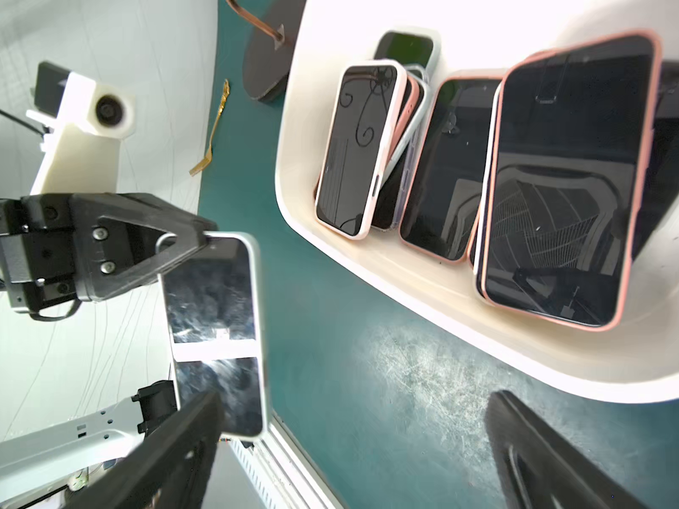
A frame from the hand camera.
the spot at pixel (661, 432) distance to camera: 18.1 centimeters
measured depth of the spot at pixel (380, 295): 32.2 centimeters
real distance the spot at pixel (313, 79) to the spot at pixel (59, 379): 80.1 centimeters
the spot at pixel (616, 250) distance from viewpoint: 15.4 centimeters
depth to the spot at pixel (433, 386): 27.9 centimeters
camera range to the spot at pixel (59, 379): 64.5 centimeters
